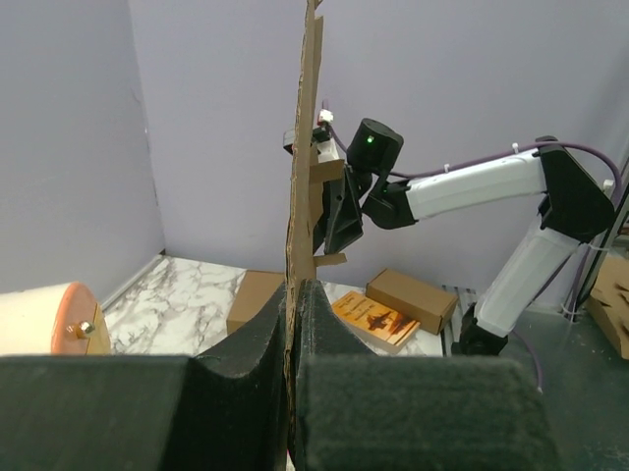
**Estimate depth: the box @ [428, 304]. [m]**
0.821 metres

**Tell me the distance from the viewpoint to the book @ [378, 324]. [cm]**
80.4 centimetres

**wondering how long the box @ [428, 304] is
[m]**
0.191 metres

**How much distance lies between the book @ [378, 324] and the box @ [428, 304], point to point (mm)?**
118 millimetres

